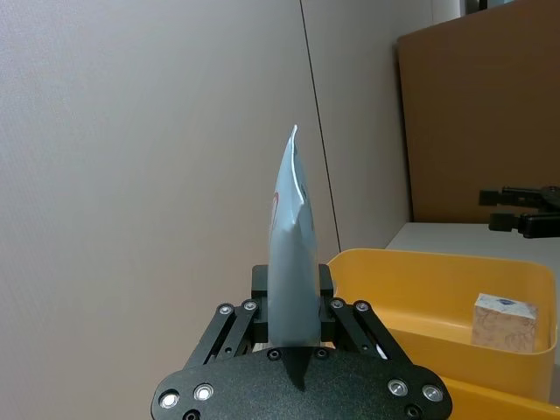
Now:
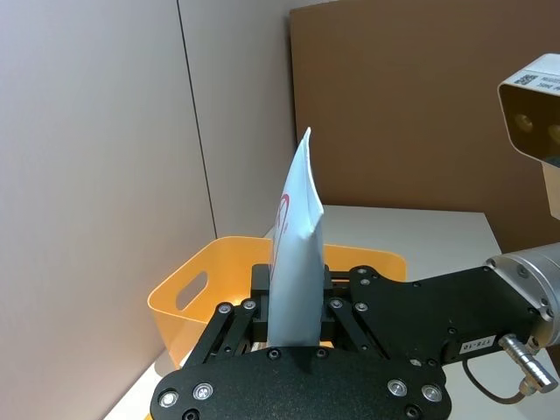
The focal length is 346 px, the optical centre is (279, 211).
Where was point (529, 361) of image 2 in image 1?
out of view
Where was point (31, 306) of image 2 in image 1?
[213, 297]
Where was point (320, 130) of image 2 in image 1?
[434, 148]
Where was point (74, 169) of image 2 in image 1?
[240, 188]
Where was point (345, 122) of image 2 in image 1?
[460, 137]
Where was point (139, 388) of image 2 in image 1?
hidden
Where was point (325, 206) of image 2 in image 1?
[442, 225]
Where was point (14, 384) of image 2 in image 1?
hidden
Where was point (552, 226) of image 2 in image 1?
out of view
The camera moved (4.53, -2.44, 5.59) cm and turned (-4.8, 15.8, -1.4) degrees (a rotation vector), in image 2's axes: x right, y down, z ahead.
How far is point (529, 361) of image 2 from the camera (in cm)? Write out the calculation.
Same point in image 1: out of view, so can't triangulate
Depth by eye ≈ 17.4 cm
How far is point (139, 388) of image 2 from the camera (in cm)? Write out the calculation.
Same point in image 1: hidden, so can't triangulate
Depth by eye ≈ 44.4 cm
